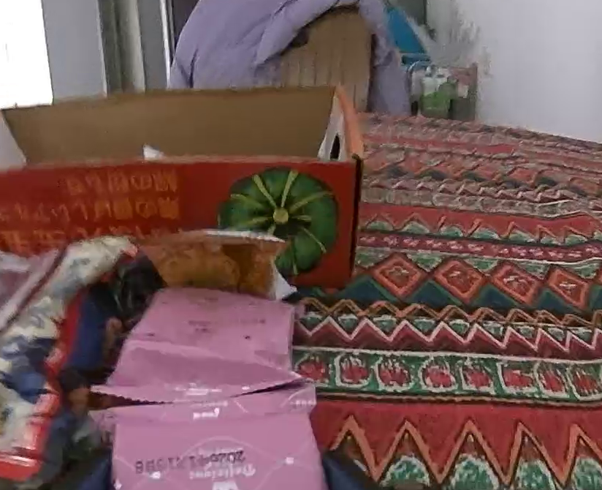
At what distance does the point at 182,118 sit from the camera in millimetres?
464

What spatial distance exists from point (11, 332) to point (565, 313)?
264mm

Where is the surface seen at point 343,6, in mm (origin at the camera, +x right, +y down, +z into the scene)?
(107, -534, 1135)

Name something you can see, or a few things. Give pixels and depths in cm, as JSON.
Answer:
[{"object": "open red cardboard box", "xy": [102, 200], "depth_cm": 26.0}, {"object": "purple snack packet", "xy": [219, 464], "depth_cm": 11.7}]

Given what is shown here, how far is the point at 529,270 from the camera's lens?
0.310m

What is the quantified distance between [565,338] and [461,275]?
0.240 feet

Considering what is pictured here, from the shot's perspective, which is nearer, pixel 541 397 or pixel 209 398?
pixel 209 398

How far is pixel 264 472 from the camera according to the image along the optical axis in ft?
0.382

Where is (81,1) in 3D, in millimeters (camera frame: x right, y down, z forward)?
(-1244, -1525, 2862)

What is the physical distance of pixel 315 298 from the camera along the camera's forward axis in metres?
0.275

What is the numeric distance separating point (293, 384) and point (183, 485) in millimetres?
48

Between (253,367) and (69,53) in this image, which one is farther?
(69,53)

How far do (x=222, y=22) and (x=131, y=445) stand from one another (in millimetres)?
1202

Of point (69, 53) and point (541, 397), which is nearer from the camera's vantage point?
point (541, 397)

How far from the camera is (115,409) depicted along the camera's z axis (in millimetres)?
128

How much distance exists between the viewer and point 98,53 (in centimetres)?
318.2

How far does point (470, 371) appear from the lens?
223mm

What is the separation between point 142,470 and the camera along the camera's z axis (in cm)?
11.3
